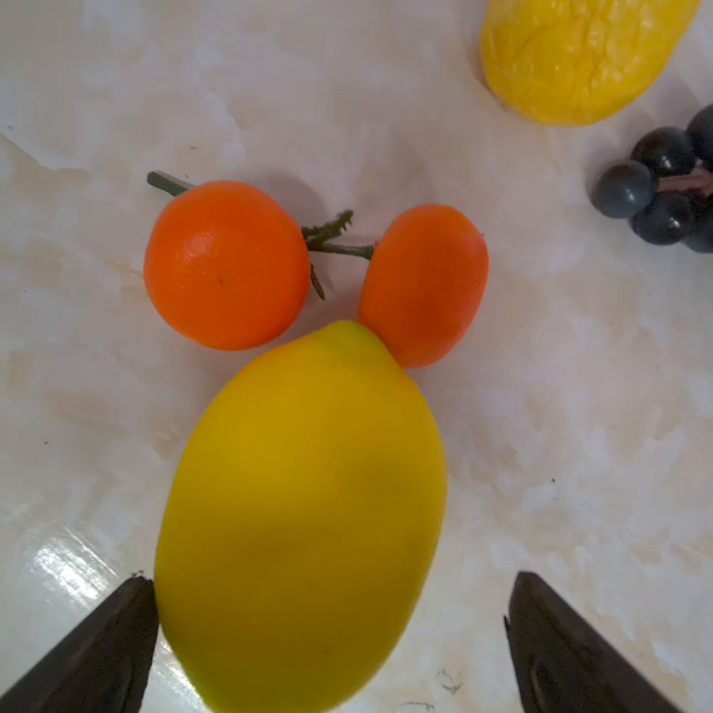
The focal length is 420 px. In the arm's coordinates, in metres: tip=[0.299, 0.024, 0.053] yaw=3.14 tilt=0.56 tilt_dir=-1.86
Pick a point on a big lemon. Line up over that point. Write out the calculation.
Big lemon: pixel (570, 56)
Spot straight below the gripper: (303, 539)
Gap right in the image ≈ 0.072 m
Gap up in the image ≈ 0.133 m
Image right, in the arm's axes = (cos(yaw), sin(yaw)) = (cos(3.14), sin(3.14)) = (-1.000, 0.002)
Image up, in the arm's axes = (-sin(yaw), cos(yaw)) = (-0.002, -1.000)
Move = gap right × image right + gap up × image up = 0.072 × (-1.000, 0.002) + 0.133 × (-0.002, -1.000) = (-0.072, -0.133) m
New position = tip + move = (0.299, 0.024) + (-0.072, -0.133) = (0.227, -0.109) m
Distance to move = √((-0.072)² + (-0.133)²) = 0.151 m
Lined up before moving (within 0.02 m)? 0.151 ≥ 0.02, so no
